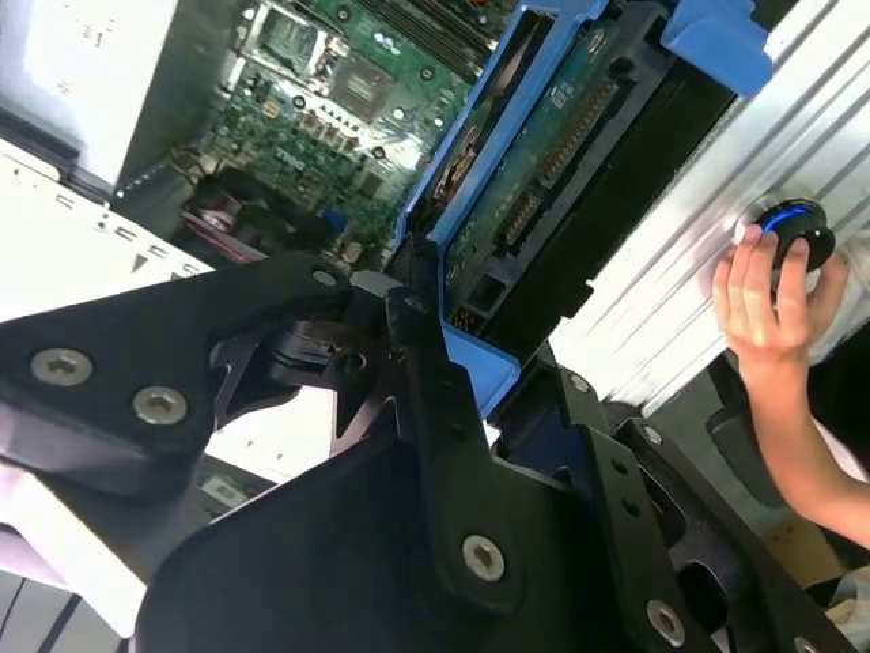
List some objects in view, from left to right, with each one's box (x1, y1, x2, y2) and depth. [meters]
green circuit board: [204, 0, 470, 248]; 0.434 m
green circuit board: [445, 22, 616, 310]; 0.109 m

